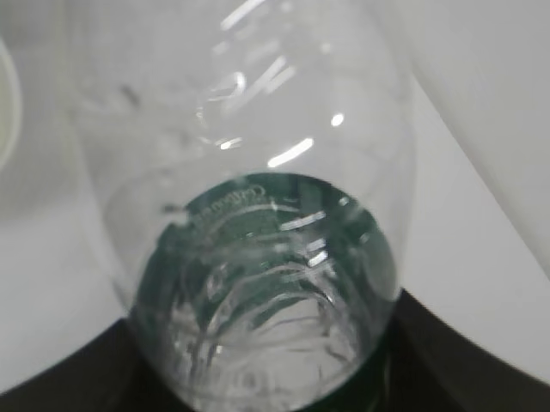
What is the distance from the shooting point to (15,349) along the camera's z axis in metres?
0.213

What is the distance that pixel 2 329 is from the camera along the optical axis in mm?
211
